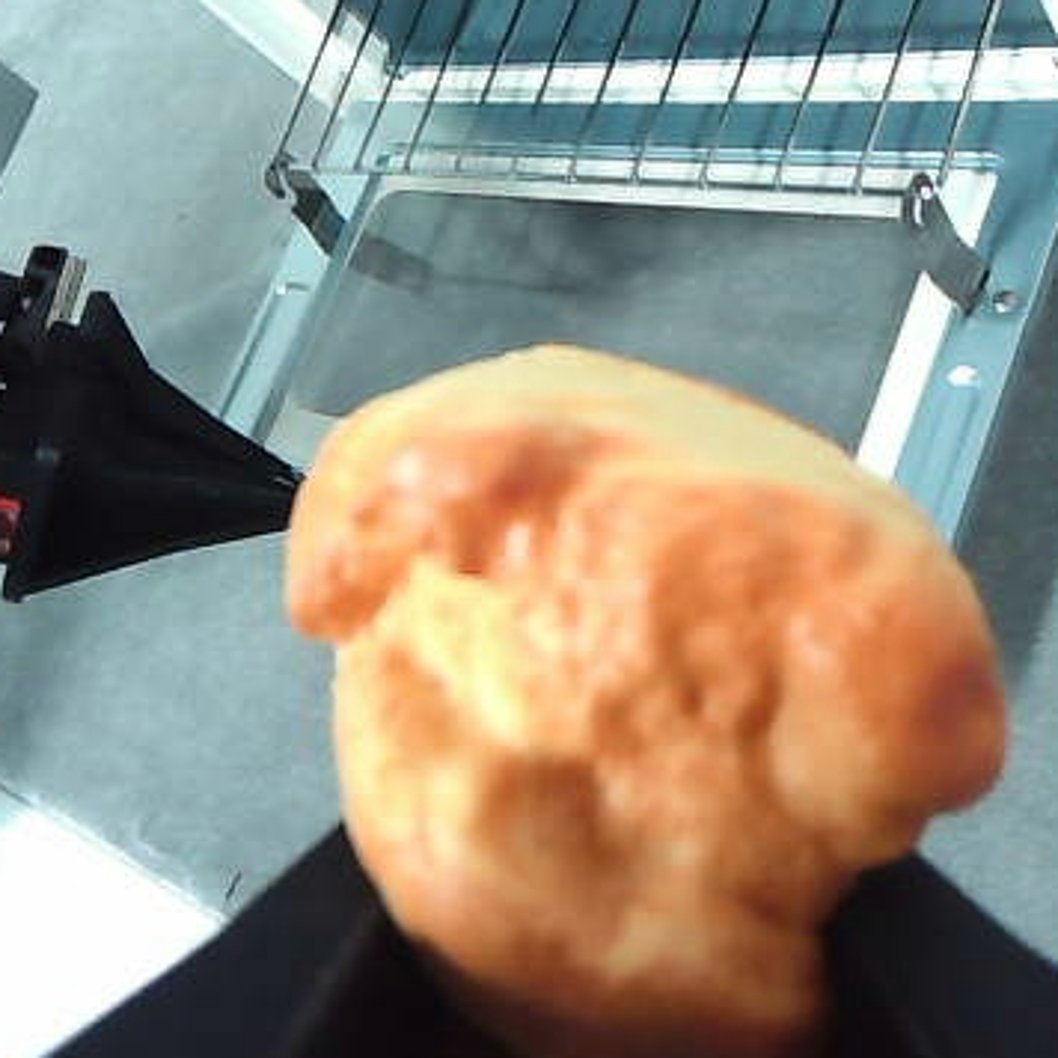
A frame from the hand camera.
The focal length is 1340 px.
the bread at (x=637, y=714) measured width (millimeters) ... 43
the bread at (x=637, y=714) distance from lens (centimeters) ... 7.9
